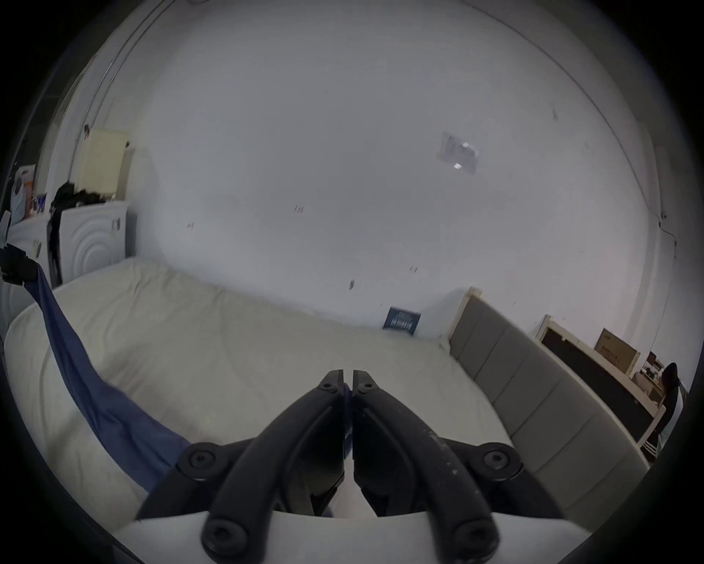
From the camera, how far is the surface at [223, 211]?
=> Depth: 36.1 in.
Can you tell if the surface at [286, 135] is closer to the camera than the surface at [179, 304]?
=> Nope
What's the camera's distance to the surface at [270, 124]?
=> About 31.2 in.
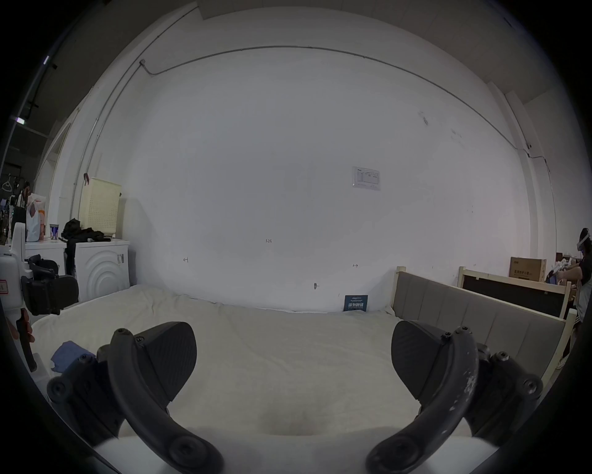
From the camera, how far is the surface at [241, 87]?
=> Depth: 45.8 in.
Can you tell if the surface at [390, 204] is closer to the camera than the surface at [263, 328]?
=> Nope
What's the camera's distance to the surface at [306, 379]?
=> About 18.6 in.
